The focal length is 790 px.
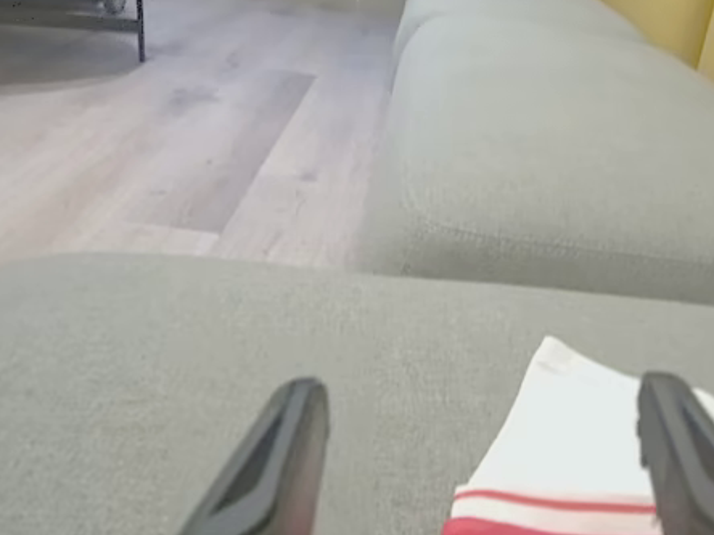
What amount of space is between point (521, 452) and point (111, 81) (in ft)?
6.405

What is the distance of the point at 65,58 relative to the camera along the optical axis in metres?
2.209

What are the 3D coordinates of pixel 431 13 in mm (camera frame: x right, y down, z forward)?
(155, -522, 1619)

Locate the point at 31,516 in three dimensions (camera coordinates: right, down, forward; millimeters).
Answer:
(-113, 88, 294)

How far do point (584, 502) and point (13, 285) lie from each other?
0.336 meters

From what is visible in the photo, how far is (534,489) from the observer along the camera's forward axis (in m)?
0.293

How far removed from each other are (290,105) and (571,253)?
144.6 cm

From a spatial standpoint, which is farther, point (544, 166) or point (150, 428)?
point (544, 166)

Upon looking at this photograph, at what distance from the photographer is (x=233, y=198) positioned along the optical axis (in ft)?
4.792

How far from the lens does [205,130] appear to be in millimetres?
1794

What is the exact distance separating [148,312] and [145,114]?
1.499 metres

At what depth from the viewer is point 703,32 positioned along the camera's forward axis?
5.082 feet

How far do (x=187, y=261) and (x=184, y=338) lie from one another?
0.349 ft

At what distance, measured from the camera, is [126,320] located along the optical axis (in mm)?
423

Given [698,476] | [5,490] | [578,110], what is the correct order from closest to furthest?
[698,476] → [5,490] → [578,110]

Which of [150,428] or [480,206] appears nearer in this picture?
[150,428]

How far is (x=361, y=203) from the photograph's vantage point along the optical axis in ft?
4.872

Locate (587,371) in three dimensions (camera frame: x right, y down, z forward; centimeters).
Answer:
(11.1, 5.1, 36.8)

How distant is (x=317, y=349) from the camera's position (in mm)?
396

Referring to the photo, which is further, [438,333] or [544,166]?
[544,166]

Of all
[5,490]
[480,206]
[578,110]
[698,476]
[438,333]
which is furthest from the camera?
[578,110]

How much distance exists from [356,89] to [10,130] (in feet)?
2.892

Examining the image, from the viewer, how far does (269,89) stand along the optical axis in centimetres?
212.1
